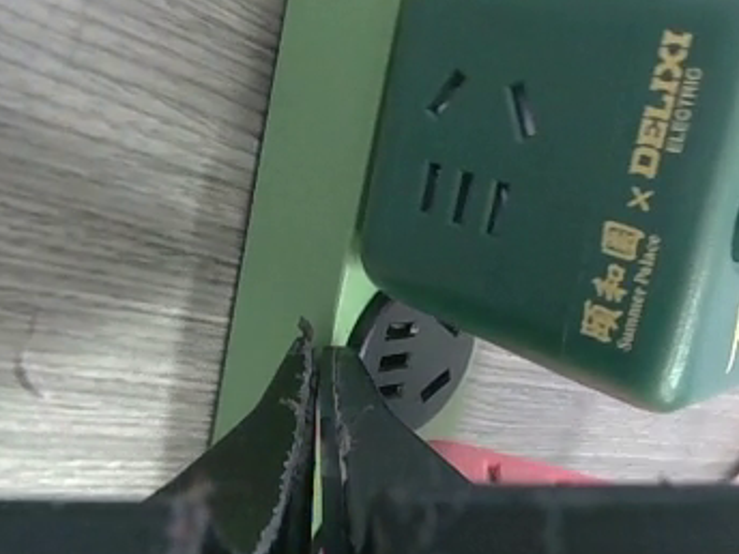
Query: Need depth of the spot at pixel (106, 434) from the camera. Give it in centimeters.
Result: 15.9 centimeters
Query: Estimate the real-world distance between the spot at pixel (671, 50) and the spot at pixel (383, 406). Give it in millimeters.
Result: 57 millimeters
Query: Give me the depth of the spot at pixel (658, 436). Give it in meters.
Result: 0.347 meters
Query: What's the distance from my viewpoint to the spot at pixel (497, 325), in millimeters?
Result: 124 millimeters
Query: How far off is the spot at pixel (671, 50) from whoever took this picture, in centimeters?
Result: 10.5 centimeters
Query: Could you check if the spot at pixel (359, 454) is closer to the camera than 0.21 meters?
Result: yes
